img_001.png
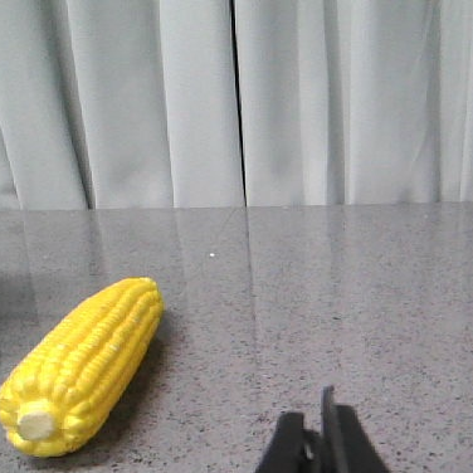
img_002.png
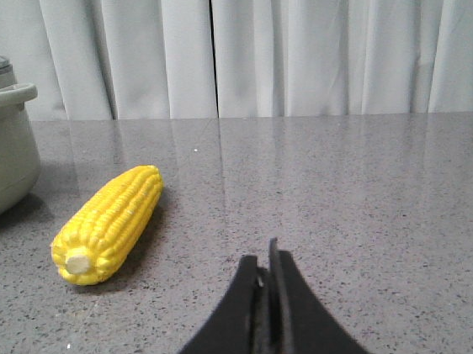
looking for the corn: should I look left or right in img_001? left
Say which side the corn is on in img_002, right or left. left
